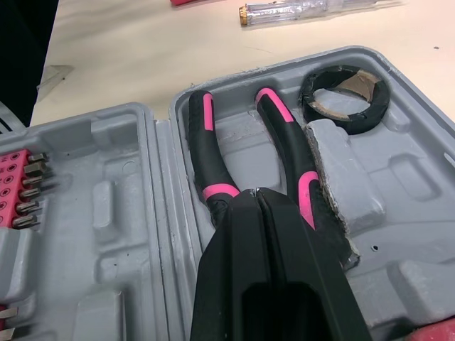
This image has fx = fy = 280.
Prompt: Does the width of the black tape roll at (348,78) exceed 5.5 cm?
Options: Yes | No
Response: No

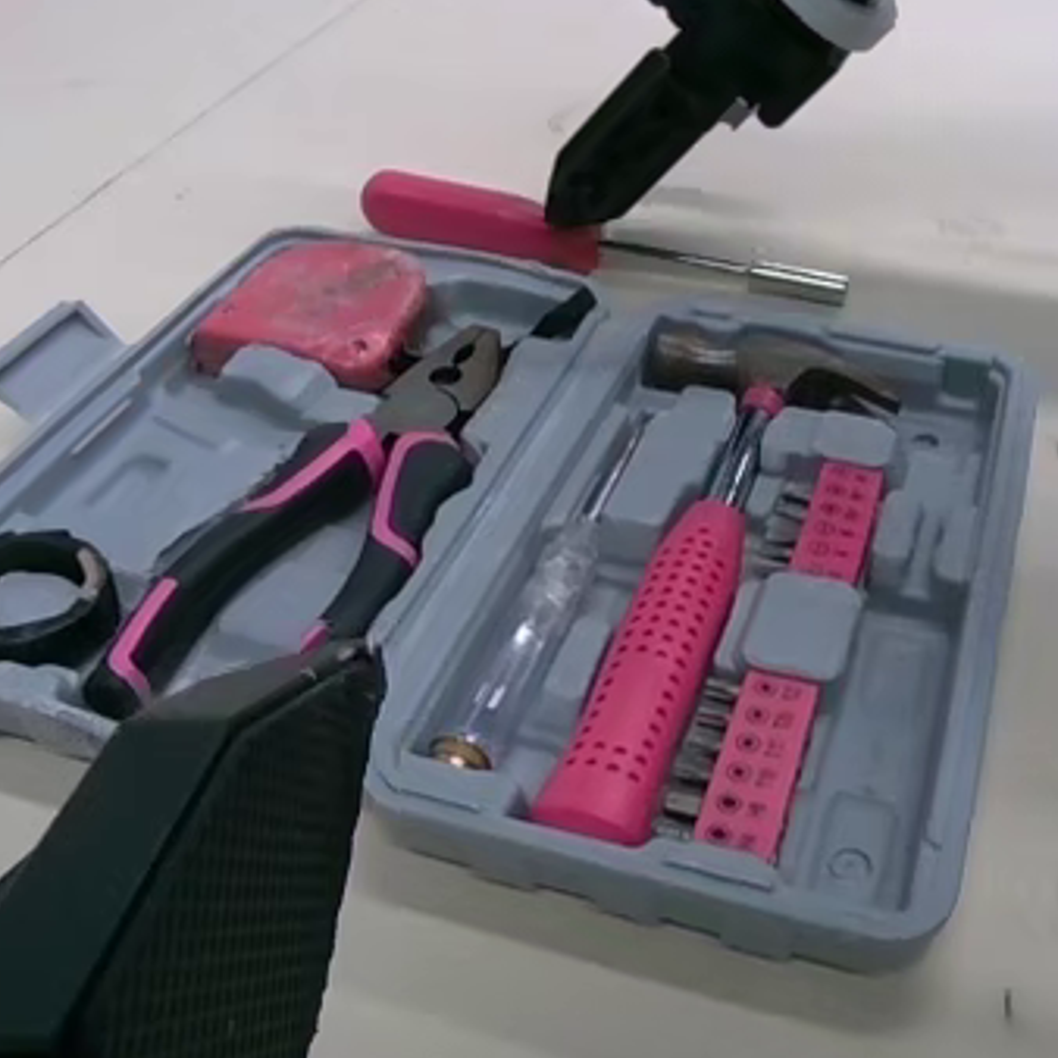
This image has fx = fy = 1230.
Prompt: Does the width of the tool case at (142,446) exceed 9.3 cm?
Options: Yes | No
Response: Yes

